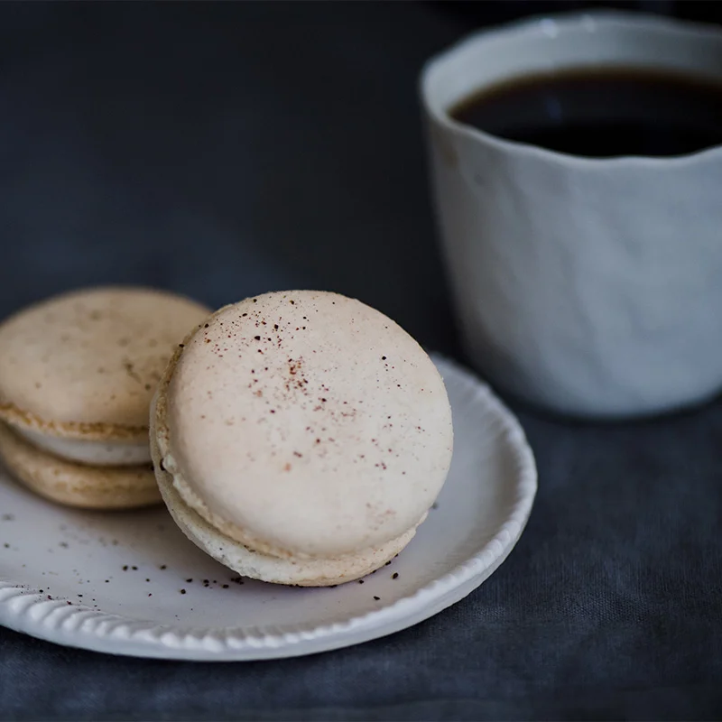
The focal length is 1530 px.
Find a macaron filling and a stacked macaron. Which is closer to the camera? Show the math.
Macaron filling: pixel (89, 448), depth ~ 26.8 cm
Stacked macaron: pixel (300, 437), depth ~ 23.7 cm
Comparison: 23.7 < 26.8
Closer to the camera: stacked macaron
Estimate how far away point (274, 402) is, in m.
0.239
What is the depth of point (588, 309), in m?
0.284
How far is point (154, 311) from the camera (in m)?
0.289
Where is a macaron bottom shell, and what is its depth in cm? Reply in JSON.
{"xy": [264, 560], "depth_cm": 24.0}
